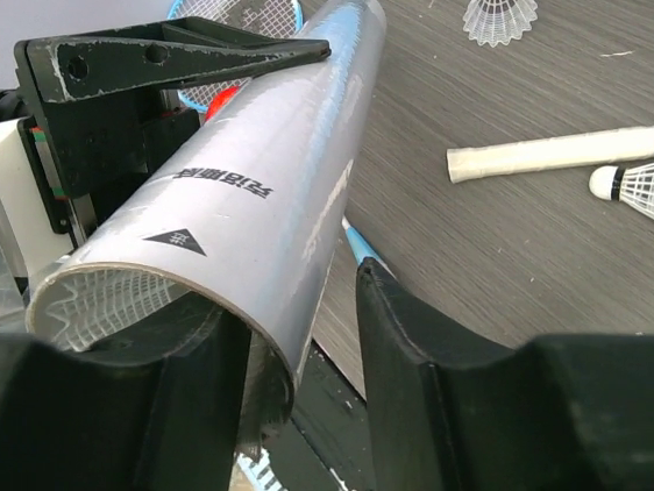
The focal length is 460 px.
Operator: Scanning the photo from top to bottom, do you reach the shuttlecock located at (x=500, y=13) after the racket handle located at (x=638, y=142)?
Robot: No
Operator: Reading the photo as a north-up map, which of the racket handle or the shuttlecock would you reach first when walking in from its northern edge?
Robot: The shuttlecock
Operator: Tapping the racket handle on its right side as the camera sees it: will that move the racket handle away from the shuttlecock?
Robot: No
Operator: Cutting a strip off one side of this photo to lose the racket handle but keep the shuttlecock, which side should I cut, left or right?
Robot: Right
